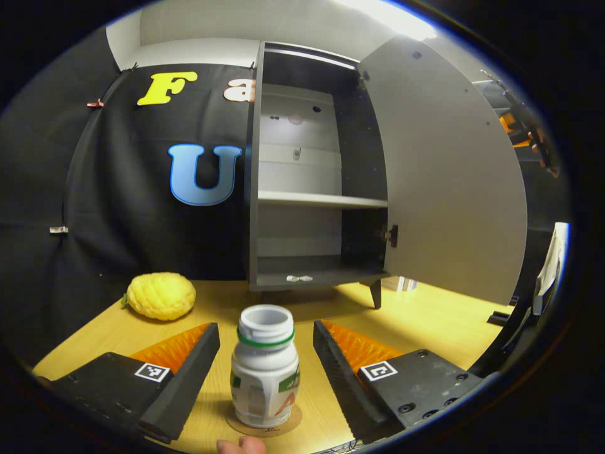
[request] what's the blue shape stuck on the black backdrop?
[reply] a letter u
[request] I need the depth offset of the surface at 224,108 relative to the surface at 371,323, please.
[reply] ~31.7 centimeters
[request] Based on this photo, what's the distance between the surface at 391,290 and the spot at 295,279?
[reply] ~43.1 centimeters
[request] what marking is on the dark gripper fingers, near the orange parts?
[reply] each one has a small black and white square marker on it.
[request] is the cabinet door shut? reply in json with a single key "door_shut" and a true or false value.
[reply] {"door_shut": false}
